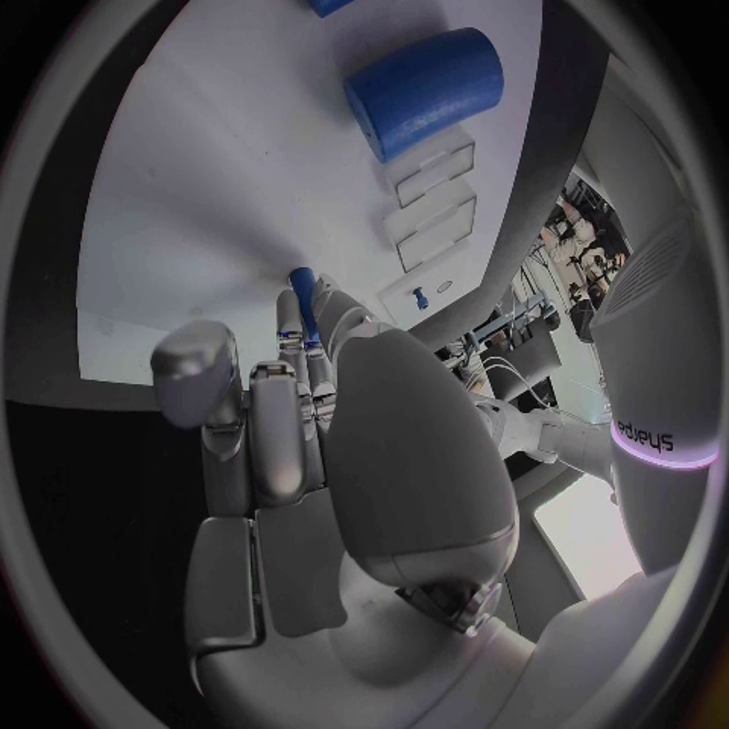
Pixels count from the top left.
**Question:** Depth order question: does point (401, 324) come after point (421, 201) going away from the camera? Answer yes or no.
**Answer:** Yes.

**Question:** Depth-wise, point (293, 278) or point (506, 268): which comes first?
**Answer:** Point (293, 278).

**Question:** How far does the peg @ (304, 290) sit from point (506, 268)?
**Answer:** 38.1 centimeters.

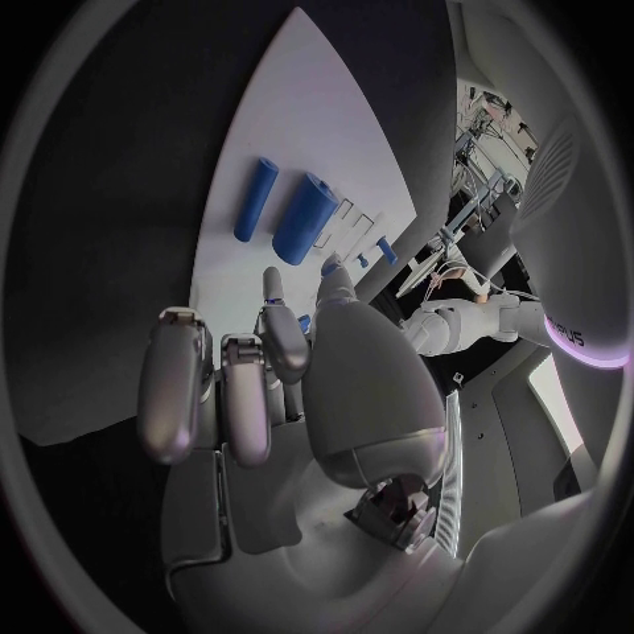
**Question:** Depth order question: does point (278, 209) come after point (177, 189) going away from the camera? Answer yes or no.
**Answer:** Yes.

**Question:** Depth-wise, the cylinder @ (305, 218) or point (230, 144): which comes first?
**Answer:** Point (230, 144).

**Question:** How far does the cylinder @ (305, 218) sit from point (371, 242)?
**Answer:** 20.1 centimeters.

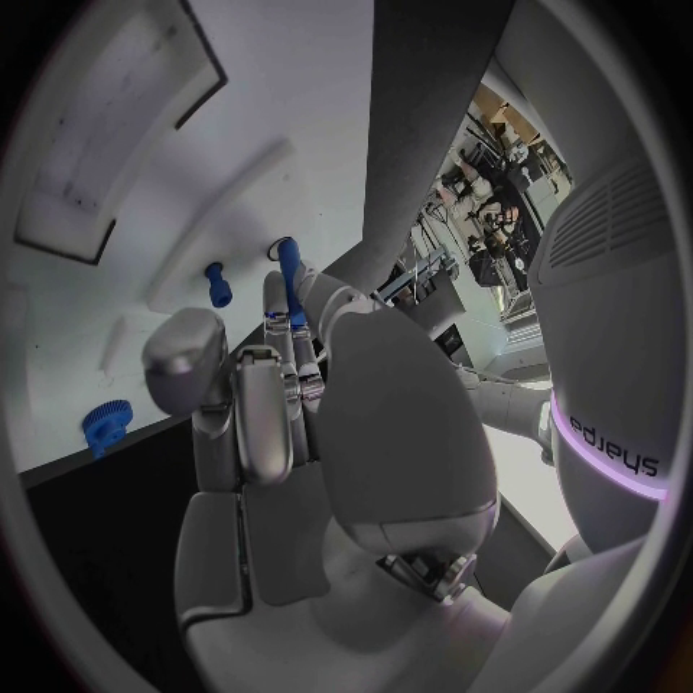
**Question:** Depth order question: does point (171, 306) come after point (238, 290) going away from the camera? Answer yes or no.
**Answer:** No.

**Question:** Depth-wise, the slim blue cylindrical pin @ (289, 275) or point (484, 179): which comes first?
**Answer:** The slim blue cylindrical pin @ (289, 275).

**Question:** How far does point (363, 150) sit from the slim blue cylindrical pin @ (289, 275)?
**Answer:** 8.8 centimeters.

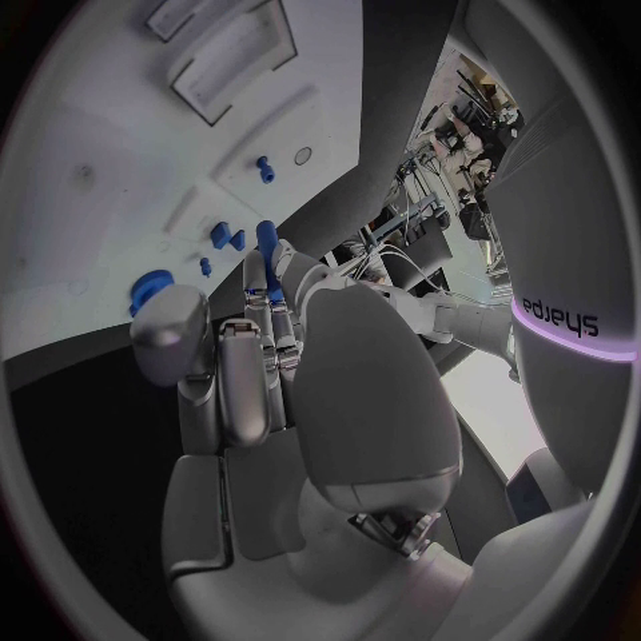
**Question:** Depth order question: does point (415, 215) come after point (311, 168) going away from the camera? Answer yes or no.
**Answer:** Yes.

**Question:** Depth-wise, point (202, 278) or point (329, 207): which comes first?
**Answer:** Point (202, 278).

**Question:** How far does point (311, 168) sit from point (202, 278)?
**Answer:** 21.8 centimeters.

